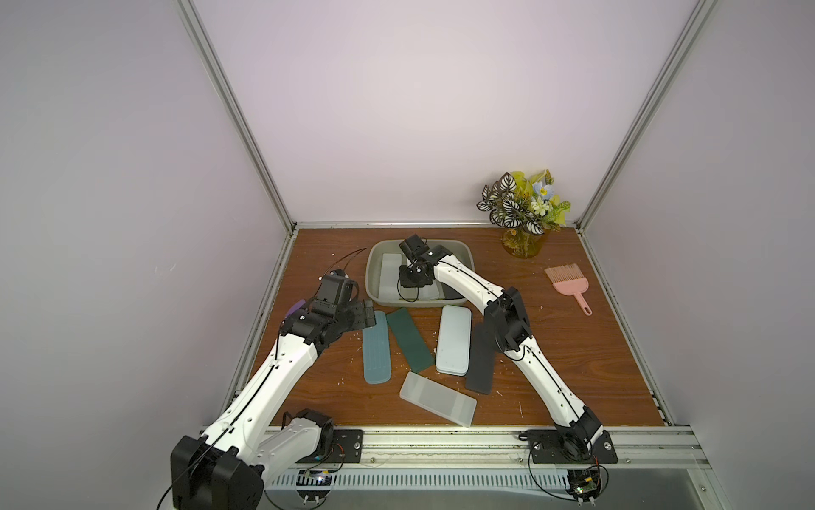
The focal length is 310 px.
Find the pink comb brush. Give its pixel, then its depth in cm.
(568, 280), 105.9 cm
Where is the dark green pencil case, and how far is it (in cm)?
(417, 355), 89.5 cm
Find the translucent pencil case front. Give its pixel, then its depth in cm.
(443, 401), 80.4 cm
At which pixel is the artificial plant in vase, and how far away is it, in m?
(526, 209), 0.931 m
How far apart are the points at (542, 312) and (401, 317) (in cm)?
45.3
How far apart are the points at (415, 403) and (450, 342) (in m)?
0.192
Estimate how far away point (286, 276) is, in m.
1.096
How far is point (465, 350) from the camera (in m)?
0.878
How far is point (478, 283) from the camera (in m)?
0.705
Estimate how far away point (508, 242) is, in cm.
112.2
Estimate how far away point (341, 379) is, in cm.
85.8
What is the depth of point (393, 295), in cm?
100.7
